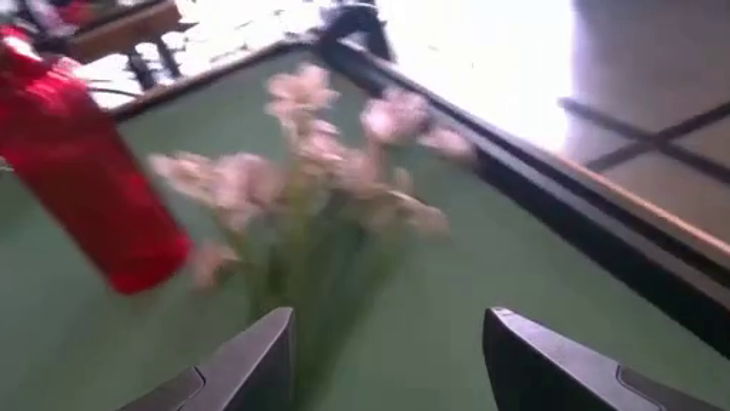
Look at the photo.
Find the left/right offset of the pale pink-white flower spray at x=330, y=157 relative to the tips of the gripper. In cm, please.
left: 2.3cm
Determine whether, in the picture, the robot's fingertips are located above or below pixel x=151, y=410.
above
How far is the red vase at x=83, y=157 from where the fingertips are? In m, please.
0.182m
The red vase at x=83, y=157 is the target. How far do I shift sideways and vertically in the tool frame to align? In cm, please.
left: 13.6cm and up: 2.2cm
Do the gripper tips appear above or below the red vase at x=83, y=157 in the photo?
below
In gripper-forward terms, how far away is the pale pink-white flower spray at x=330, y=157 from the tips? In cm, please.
13.4cm
